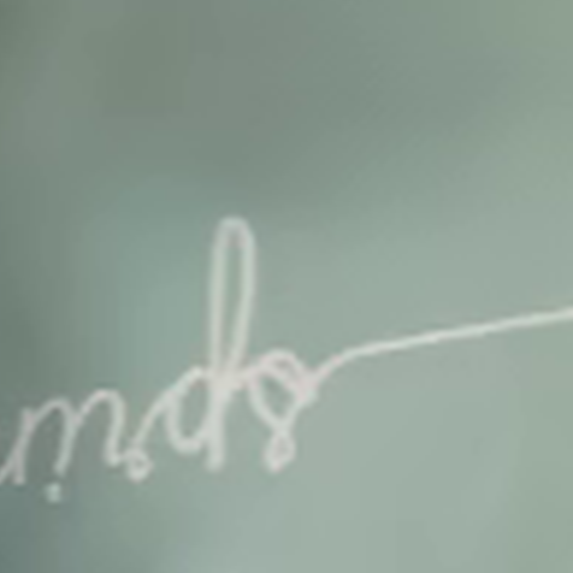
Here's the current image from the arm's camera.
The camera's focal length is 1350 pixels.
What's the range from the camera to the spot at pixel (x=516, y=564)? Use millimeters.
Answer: 242 mm
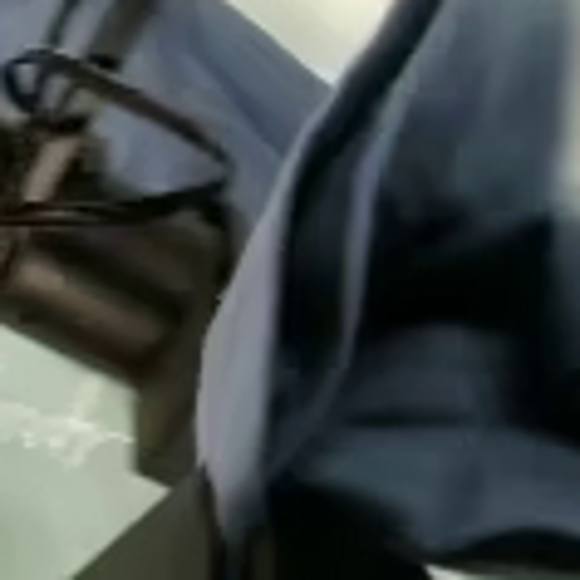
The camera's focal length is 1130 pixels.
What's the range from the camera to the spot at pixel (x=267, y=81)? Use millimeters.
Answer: 464 mm
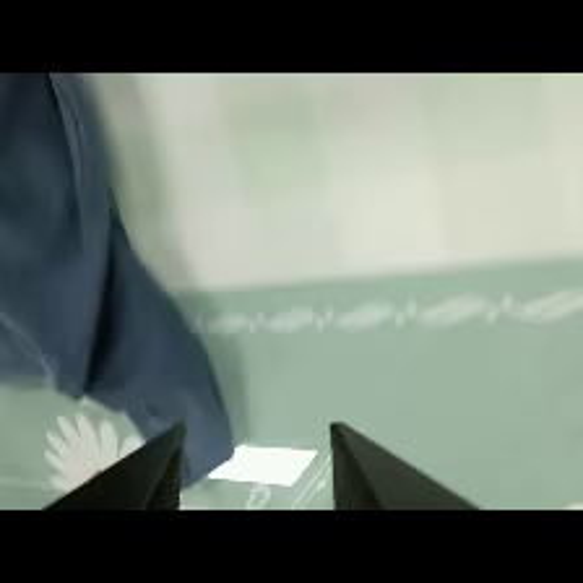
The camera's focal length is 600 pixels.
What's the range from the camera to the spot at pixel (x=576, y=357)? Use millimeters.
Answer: 222 mm
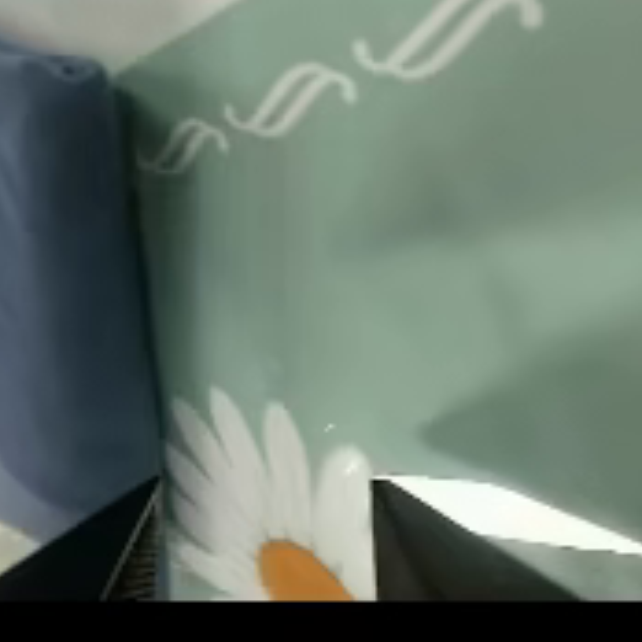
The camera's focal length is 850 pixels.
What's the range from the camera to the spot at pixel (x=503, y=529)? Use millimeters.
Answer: 164 mm
